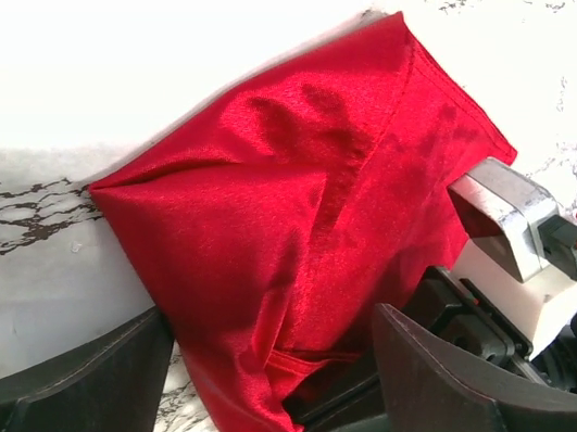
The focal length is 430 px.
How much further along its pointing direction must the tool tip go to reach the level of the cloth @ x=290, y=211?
0.9 in.

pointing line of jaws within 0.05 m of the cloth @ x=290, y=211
Yes.

